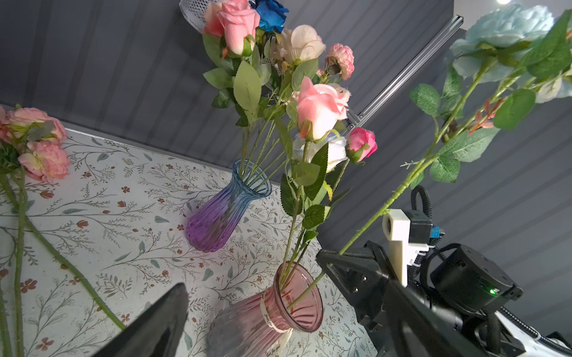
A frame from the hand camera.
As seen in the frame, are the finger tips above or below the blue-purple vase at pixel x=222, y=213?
below
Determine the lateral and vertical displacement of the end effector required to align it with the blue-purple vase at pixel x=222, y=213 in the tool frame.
left 0.133 m, down 0.170 m
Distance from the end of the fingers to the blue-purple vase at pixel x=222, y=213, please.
0.369 m
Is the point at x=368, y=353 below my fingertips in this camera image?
yes
